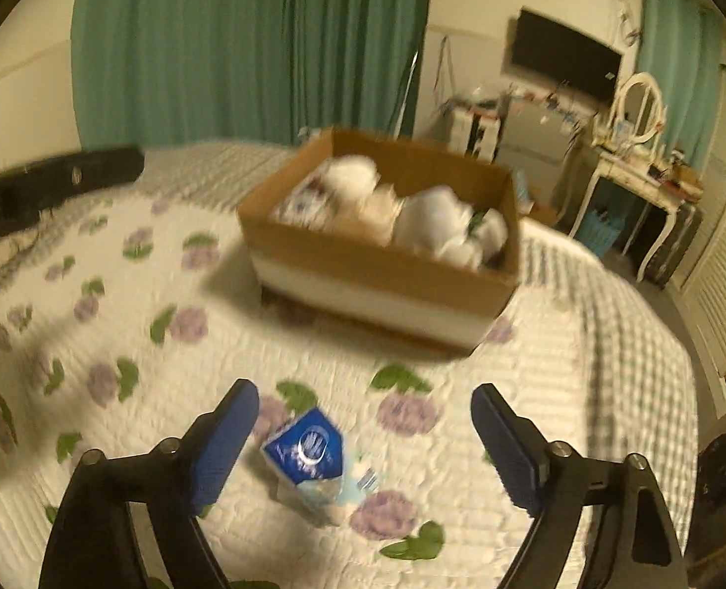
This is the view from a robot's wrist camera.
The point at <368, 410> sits 242 mm from the camera.
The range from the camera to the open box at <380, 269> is 216 mm.
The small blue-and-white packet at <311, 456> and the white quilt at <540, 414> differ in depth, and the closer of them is the small blue-and-white packet.
